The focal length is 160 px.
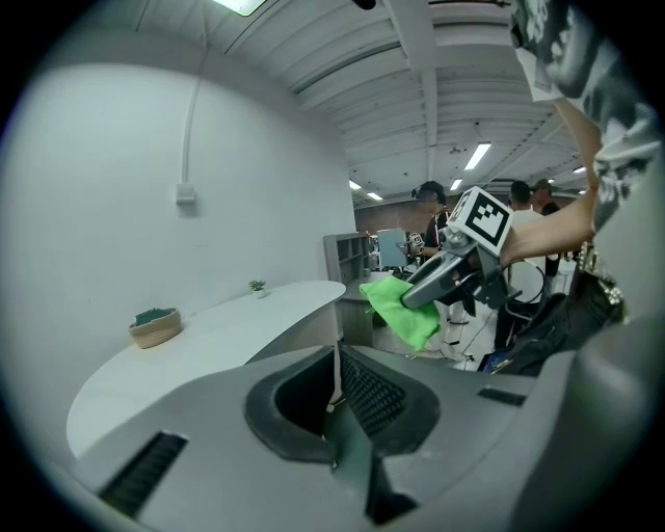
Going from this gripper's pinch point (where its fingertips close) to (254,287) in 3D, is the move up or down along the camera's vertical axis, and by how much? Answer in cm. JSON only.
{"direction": "down", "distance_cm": 5.6}

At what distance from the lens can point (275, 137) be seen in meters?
1.01

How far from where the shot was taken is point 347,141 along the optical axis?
2207 mm

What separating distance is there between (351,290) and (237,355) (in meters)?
1.48

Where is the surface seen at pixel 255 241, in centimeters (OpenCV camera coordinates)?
(-50.0, -15.5, 92.2)

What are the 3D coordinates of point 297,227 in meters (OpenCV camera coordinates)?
(-0.300, -0.322, 1.250)

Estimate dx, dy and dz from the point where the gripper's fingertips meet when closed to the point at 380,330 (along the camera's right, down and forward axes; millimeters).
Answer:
(635, 844, 1907)

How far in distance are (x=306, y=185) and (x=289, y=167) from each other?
227 mm

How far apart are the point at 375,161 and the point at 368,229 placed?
266.9 cm

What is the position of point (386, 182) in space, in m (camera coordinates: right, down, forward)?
(1.586, -2.563, 4.321)

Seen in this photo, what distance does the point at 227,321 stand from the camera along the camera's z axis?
0.53 m

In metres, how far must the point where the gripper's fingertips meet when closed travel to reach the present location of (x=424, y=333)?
0.15

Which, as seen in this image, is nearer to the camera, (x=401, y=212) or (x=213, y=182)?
(x=213, y=182)

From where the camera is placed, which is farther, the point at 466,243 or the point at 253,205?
the point at 253,205

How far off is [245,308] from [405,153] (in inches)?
139.24

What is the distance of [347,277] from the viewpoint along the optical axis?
1897 millimetres

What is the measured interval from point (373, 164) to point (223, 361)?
4.22m

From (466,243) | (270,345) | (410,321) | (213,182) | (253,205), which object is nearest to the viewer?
(466,243)

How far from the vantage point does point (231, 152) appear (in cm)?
73.3

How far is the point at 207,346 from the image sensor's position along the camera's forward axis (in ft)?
1.22

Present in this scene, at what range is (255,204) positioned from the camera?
35.99 inches

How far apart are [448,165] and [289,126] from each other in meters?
4.21

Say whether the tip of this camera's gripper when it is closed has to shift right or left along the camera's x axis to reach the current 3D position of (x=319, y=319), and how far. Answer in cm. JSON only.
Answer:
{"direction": "left", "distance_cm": 7.2}

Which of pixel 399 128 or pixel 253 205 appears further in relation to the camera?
pixel 399 128

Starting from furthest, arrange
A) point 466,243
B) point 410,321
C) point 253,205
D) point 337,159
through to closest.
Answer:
point 337,159 > point 253,205 > point 410,321 > point 466,243

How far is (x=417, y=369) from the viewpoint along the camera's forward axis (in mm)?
66

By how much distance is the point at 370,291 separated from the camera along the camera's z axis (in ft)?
0.78
